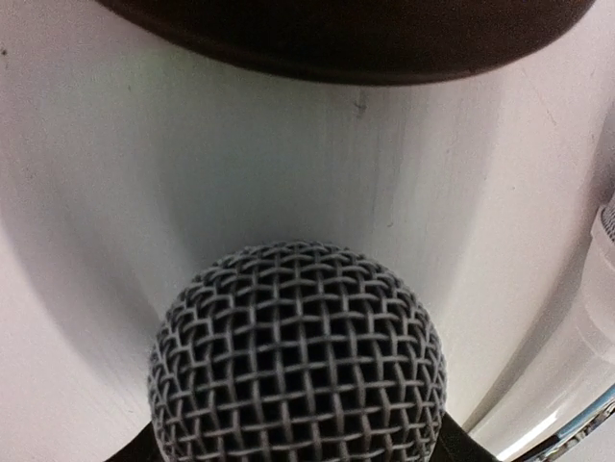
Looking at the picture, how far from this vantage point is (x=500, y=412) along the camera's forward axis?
0.133 meters

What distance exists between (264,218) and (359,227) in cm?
2.0

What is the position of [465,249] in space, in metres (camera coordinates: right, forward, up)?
(0.043, 0.079, -0.005)

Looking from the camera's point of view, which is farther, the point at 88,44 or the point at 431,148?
the point at 431,148

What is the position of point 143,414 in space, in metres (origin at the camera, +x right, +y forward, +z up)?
(-0.060, 0.103, -0.070)

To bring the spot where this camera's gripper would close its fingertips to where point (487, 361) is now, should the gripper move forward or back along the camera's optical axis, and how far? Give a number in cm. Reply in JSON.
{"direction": "forward", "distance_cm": 2.4}

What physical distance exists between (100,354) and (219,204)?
6.4cm

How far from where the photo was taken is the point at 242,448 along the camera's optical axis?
0.046 metres

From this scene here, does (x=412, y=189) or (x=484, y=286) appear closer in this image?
(x=412, y=189)

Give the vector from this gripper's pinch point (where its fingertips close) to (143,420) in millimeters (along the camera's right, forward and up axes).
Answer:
(-61, 12, -22)

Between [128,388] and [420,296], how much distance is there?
98 millimetres

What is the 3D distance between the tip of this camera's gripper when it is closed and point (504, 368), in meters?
0.102

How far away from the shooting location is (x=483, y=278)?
8.7cm

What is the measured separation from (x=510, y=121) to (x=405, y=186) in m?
0.030

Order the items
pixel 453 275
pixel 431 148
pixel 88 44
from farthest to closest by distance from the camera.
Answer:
pixel 453 275, pixel 431 148, pixel 88 44

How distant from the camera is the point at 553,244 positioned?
85 millimetres

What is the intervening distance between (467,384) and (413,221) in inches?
4.09

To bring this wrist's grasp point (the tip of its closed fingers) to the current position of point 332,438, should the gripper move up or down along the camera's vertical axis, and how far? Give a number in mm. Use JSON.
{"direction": "up", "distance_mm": 19}

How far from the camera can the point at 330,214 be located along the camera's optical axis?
6.7cm

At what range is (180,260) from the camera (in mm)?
68

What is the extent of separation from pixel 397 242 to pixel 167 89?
0.189ft

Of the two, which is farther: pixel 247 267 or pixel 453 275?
pixel 453 275

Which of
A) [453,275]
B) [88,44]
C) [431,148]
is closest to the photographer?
[88,44]

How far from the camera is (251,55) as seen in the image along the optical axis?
4.5cm

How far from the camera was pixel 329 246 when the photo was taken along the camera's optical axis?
0.218 ft

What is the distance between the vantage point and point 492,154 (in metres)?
0.065

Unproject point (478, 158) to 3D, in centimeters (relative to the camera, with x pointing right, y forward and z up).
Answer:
(3.9, 6.5, 1.6)
